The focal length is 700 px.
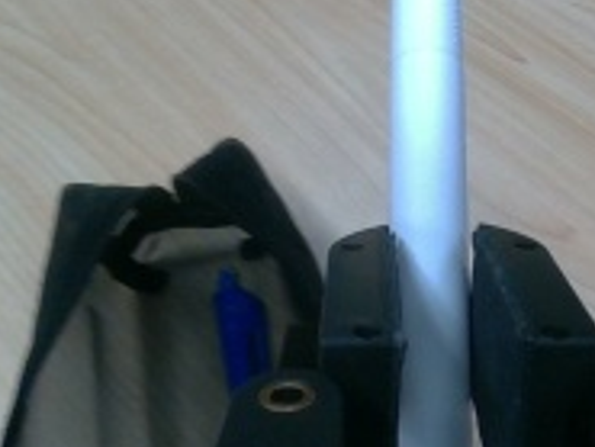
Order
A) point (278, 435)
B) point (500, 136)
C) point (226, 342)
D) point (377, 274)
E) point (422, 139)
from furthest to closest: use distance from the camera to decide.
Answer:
point (500, 136) > point (226, 342) > point (422, 139) > point (377, 274) > point (278, 435)

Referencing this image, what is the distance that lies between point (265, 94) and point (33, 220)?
0.11 m

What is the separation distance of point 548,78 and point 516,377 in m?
0.27

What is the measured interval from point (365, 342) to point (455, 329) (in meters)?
0.03

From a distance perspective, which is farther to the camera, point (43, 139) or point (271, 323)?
point (43, 139)

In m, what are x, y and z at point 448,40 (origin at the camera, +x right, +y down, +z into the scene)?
(0.027, -0.032, 0.123)

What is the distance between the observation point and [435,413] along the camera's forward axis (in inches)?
3.58

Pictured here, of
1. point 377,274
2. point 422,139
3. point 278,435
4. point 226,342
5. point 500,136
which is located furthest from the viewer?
point 500,136

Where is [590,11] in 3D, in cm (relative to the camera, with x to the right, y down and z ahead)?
(14.3, -10.4, 33.3)

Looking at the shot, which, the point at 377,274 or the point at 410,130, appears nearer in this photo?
the point at 377,274

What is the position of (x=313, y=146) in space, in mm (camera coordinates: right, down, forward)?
(8, -33, 306)

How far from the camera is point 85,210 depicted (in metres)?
0.22

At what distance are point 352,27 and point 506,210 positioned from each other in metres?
0.12

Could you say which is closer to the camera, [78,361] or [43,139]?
[78,361]

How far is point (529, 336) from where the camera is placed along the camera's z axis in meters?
0.07

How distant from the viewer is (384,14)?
34.5cm

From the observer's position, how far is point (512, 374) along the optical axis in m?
0.08

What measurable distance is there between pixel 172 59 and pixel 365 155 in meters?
0.11

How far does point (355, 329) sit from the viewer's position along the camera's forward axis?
7.8 cm

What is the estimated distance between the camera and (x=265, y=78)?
1.085ft

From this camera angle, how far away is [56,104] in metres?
0.34

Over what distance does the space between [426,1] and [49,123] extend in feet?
0.80

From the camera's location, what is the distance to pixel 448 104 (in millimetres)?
115
